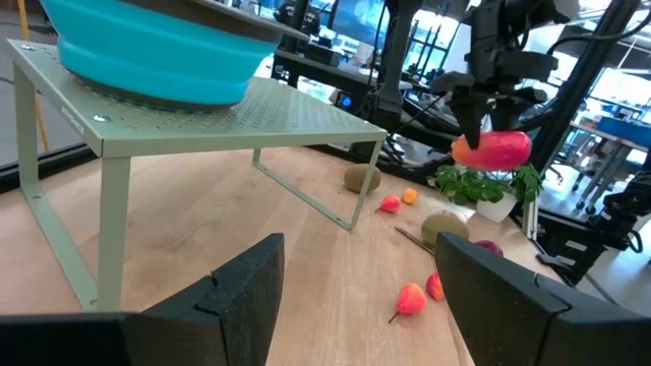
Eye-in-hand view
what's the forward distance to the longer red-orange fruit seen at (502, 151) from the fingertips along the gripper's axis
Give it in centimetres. 33.7 cm
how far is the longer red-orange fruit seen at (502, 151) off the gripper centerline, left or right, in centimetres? Right: 22.5 cm
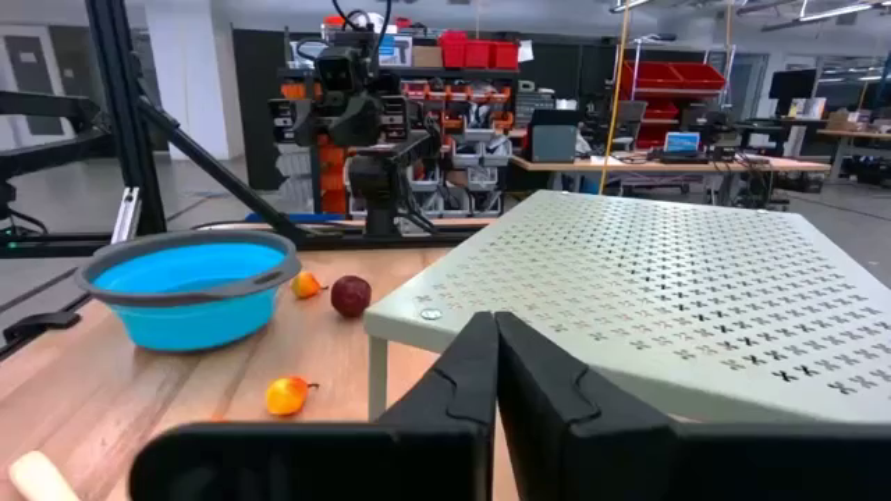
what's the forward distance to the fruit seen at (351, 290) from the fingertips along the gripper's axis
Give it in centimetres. 35.8 cm
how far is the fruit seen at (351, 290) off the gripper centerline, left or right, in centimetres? Left: 11.7 cm
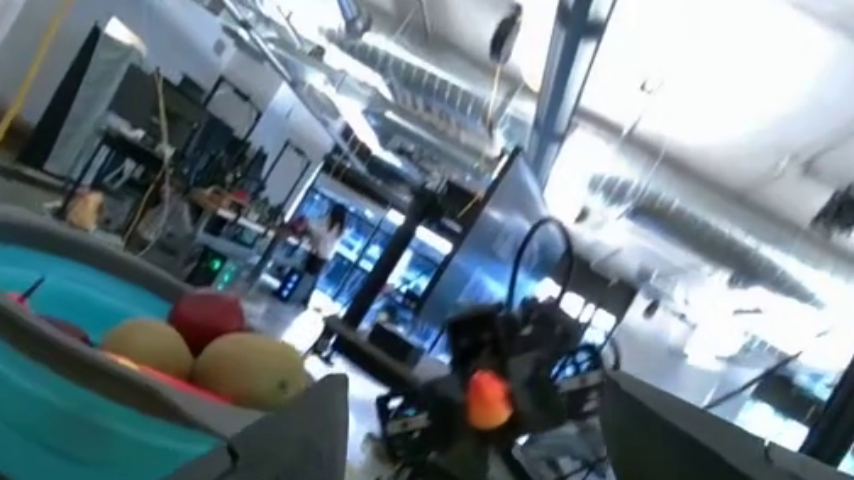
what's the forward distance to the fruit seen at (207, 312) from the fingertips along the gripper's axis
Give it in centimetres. 21.5 cm
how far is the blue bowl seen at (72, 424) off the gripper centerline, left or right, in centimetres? Left: 14.4 cm
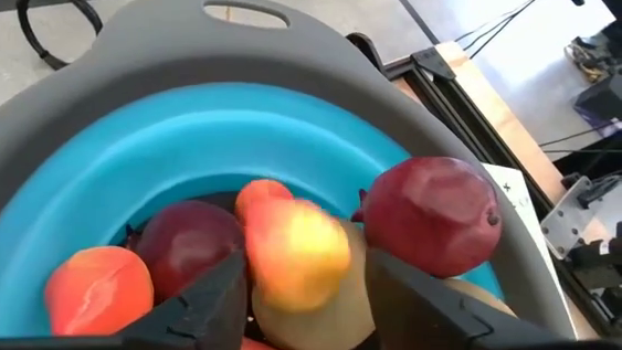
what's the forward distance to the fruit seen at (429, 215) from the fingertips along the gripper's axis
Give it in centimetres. 1.2 cm
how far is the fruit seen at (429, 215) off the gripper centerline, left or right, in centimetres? Right: 4.2 cm
